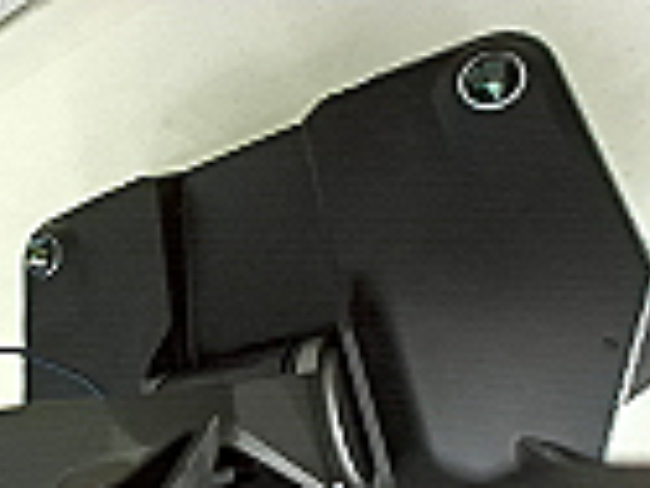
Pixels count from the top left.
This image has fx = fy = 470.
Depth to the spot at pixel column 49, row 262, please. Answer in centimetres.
54.6 centimetres
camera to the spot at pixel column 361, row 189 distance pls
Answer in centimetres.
43.2 centimetres
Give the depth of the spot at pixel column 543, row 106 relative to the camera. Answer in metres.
0.401 metres
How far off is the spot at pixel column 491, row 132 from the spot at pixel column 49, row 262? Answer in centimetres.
50.7 centimetres
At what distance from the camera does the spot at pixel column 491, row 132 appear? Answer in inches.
16.1 inches
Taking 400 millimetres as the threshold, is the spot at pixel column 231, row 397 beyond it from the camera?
no
